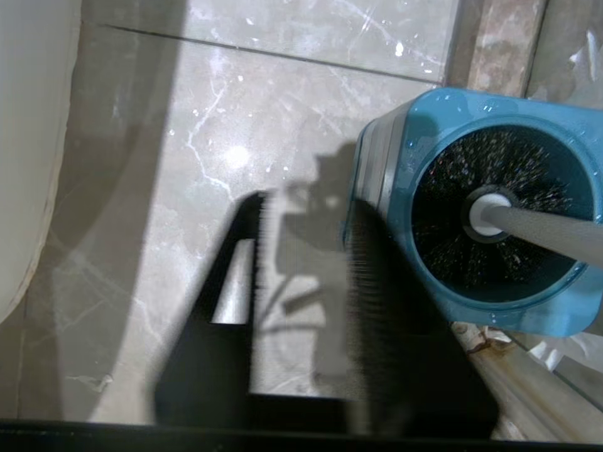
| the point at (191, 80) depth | 31.0 cm |
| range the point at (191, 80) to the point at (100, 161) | 10.1 cm |
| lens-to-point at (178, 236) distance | 33.5 cm |
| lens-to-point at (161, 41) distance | 30.3 cm |
